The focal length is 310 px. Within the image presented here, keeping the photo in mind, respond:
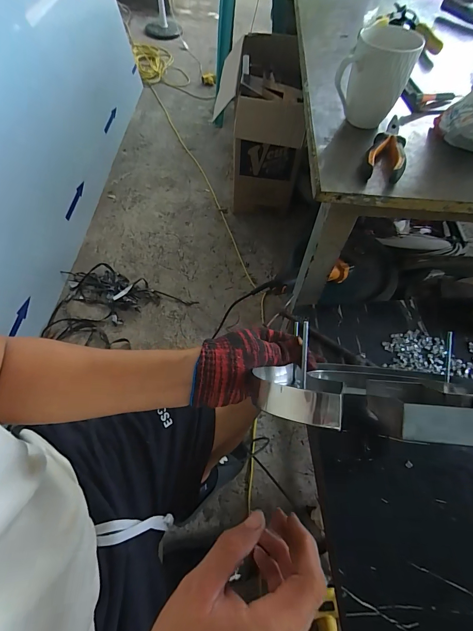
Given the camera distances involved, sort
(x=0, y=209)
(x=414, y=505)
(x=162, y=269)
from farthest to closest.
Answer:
(x=0, y=209)
(x=162, y=269)
(x=414, y=505)

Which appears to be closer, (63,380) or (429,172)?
(63,380)

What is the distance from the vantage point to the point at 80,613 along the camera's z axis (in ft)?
0.97

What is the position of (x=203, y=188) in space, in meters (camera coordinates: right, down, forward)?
(-0.159, -0.619, 1.531)

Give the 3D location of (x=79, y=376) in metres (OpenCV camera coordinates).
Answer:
(-0.168, 0.065, 0.336)

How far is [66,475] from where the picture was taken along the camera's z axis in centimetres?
40.2

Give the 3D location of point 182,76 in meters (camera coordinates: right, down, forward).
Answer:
(-0.361, -1.597, 2.113)

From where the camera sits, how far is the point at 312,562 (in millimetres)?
210

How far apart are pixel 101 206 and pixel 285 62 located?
991mm

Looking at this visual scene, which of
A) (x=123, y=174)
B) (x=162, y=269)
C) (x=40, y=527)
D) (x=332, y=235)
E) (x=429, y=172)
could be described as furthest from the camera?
(x=123, y=174)

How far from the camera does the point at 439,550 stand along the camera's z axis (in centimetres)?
36.3

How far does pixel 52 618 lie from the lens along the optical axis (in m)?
0.26

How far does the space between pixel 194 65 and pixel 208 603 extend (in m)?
2.89

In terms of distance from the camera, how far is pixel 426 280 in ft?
2.91

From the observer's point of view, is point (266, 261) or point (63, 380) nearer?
point (63, 380)

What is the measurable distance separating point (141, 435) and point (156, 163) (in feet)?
5.03

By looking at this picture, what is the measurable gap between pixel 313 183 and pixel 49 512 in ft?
1.63

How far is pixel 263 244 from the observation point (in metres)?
1.40

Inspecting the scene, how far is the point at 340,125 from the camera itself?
49.5 centimetres

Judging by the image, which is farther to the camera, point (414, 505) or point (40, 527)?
point (414, 505)

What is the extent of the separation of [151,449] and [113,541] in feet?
0.37

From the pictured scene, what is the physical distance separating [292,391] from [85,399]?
22.4 cm

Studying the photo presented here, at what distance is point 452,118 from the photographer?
45.0 cm
